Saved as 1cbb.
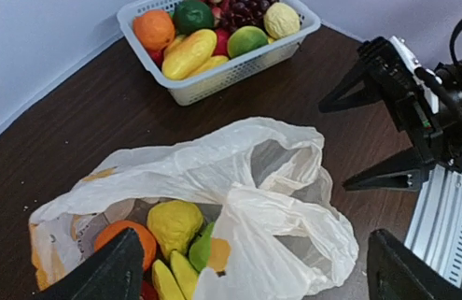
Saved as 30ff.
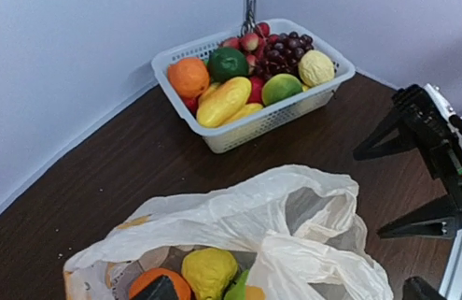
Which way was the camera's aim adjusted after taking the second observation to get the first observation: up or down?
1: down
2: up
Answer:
1
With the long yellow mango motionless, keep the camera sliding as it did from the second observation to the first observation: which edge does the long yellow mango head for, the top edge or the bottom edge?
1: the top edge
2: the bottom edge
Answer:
1
